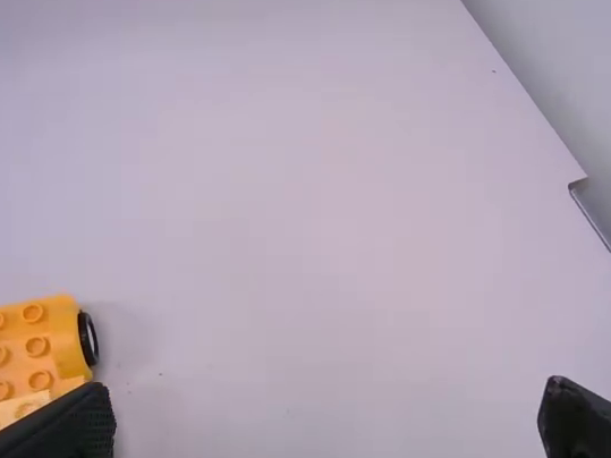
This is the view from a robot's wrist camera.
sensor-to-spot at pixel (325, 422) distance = 23.7 cm
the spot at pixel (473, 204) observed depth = 32.7 cm
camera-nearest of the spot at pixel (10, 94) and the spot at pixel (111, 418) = the spot at pixel (111, 418)
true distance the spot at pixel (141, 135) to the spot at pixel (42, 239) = 8.9 cm
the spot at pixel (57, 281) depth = 24.3 cm
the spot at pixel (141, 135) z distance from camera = 29.5 cm
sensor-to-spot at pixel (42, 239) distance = 25.1 cm
